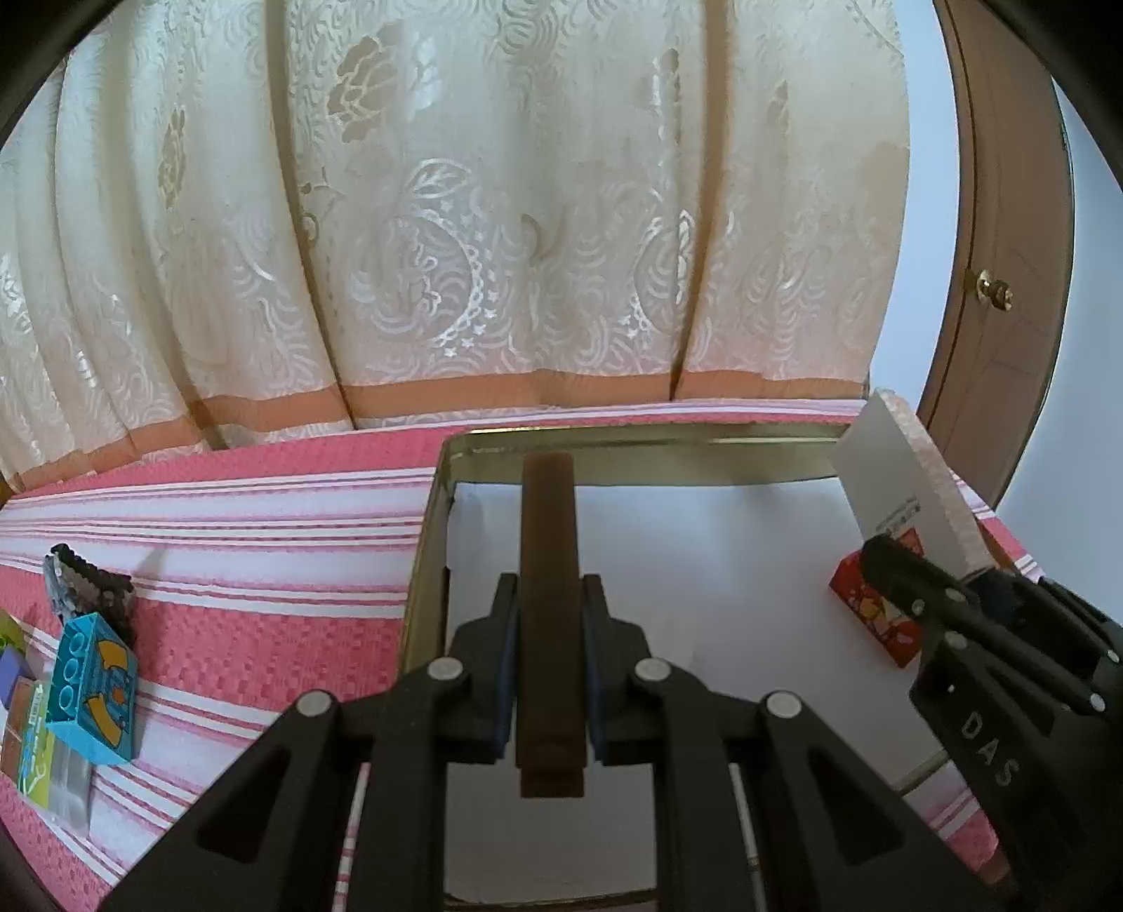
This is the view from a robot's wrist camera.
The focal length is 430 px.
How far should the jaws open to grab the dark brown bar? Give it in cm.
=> 1.5 centimetres
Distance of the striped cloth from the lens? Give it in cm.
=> 20.5 centimetres
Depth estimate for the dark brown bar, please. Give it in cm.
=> 11.1 centimetres
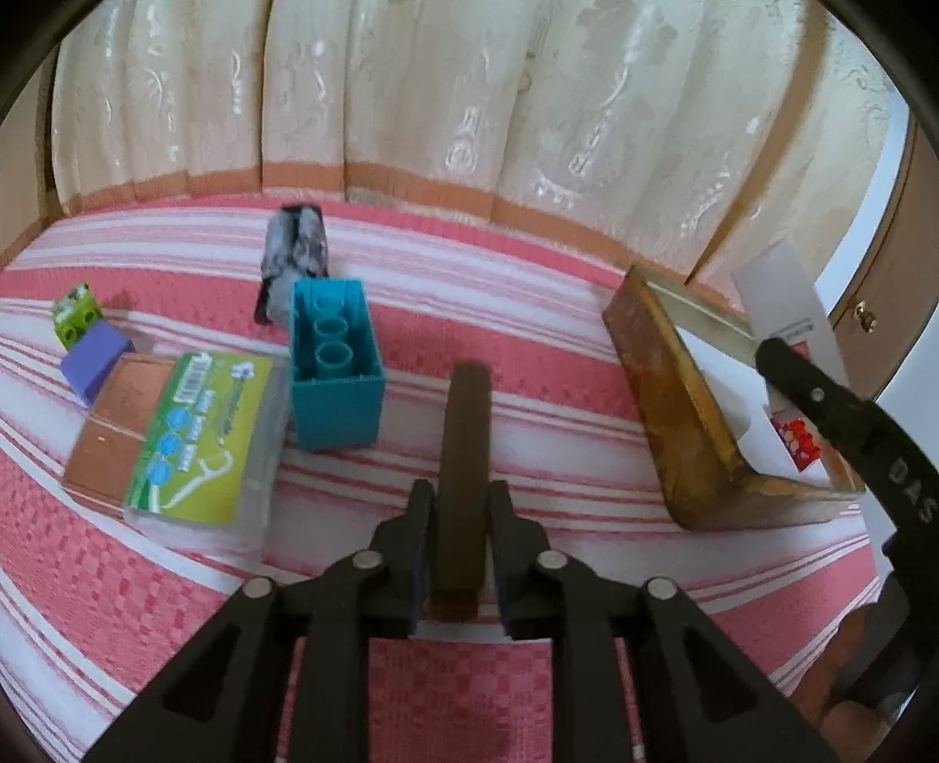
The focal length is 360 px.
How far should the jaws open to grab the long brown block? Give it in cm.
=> 1.6 centimetres
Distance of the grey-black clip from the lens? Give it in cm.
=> 13.7 centimetres
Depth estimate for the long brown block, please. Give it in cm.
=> 12.1 centimetres
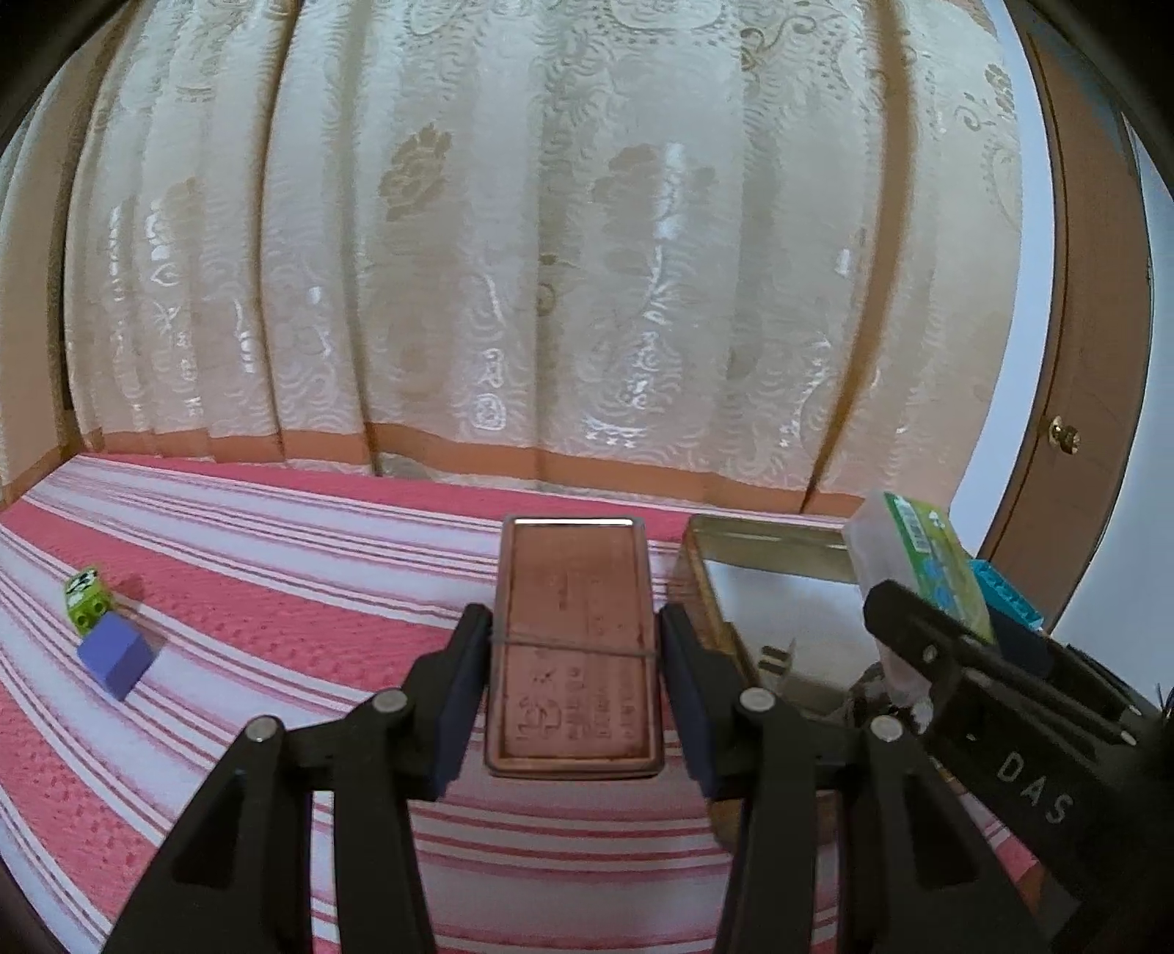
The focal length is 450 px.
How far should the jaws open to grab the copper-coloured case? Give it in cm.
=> 4.1 centimetres
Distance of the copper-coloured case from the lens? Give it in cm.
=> 10.8 centimetres
